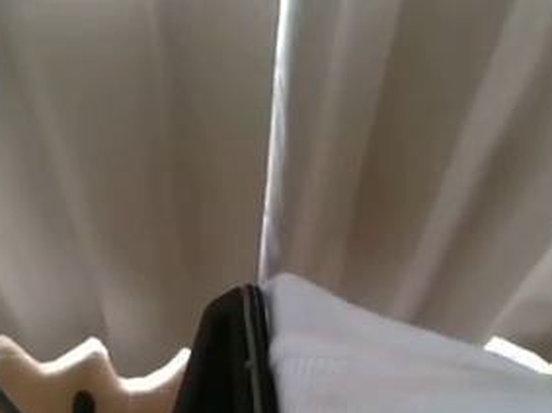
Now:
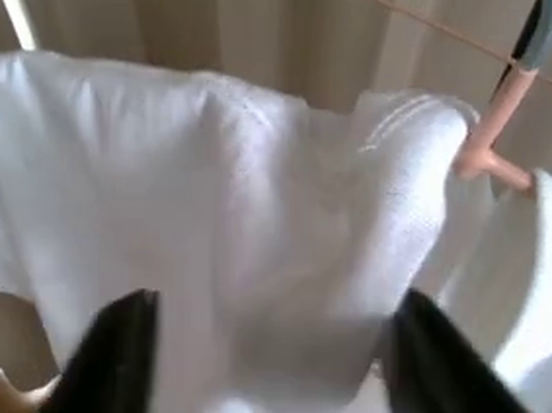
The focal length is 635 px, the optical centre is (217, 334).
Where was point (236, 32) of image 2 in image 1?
[509, 38]
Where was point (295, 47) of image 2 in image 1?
out of view
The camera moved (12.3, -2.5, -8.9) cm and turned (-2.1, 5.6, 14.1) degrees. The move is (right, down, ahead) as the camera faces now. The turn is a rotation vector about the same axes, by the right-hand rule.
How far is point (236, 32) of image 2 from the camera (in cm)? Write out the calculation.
In image 1: (509, 38)
Lens distortion: small
Corrected for the turn = (509, 38) rotated by (2.1, -5.6, -14.1) degrees = (361, -34)
Shift in x = 361 − 236 = 125 px
Pixels from centre = 361 − 217 = 144 px
Depth = (focal length × move right − pixels from centre × move ahead) ÷ shift = (635 × 12.3 − 144 × (-8.9)) ÷ 125 = (7810.5 − (-1281.6)) ÷ 125 = 9092.1 ÷ 125 = 72.7 cm
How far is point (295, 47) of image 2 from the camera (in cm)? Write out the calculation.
In image 1: out of view, so can't triangulate
Depth by eye ≈ 82.1 cm
